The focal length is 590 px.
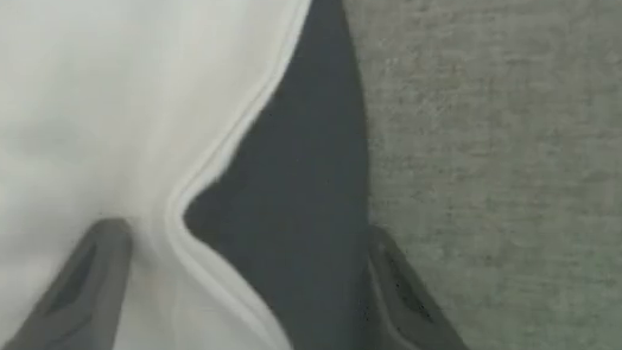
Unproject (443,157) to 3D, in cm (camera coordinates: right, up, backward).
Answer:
(2.1, 0.3, -9.7)

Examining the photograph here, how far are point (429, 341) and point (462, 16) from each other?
5.0 centimetres

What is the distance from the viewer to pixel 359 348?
0.319 ft

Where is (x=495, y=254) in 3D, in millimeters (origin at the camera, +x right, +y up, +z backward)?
(28, -12, -95)

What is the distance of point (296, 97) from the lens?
0.10m

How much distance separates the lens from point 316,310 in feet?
0.32

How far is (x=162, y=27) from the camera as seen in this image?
107 mm

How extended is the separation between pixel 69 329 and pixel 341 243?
45 millimetres

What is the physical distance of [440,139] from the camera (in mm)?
97

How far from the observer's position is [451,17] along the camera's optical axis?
0.10m

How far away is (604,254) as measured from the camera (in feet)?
0.30

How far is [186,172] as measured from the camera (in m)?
0.10

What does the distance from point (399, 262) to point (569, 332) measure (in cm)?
2.6

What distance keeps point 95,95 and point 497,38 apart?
71mm

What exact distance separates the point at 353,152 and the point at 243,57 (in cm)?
2.5

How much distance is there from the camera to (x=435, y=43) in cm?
9.7

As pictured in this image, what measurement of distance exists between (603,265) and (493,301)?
0.63 inches

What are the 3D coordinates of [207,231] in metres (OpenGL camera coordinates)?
(-0.018, -0.010, -0.103)
